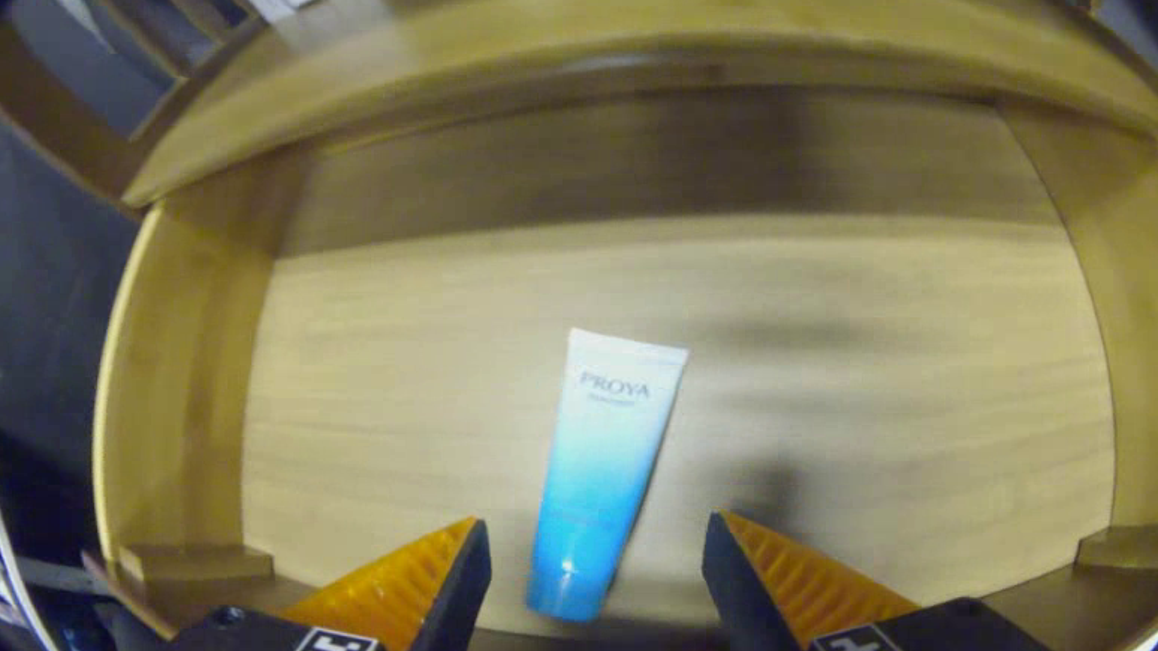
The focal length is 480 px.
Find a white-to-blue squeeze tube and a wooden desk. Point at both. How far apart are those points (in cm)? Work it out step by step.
White-to-blue squeeze tube: at (602, 479), depth ~ 19.5 cm
Wooden desk: at (706, 0), depth ~ 11.4 cm
Gap in the image plane ~ 19.4 cm
Depth gap = 19.5 - 11.4 = 8.1 cm
Straight-line distance = sqrt(gap in the image plane**2 + depth gap**2) = sqrt(19.4**2 + 8.1**2) = 21.0 cm
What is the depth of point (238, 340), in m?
0.241
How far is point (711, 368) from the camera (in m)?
0.206
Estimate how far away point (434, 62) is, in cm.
12.3
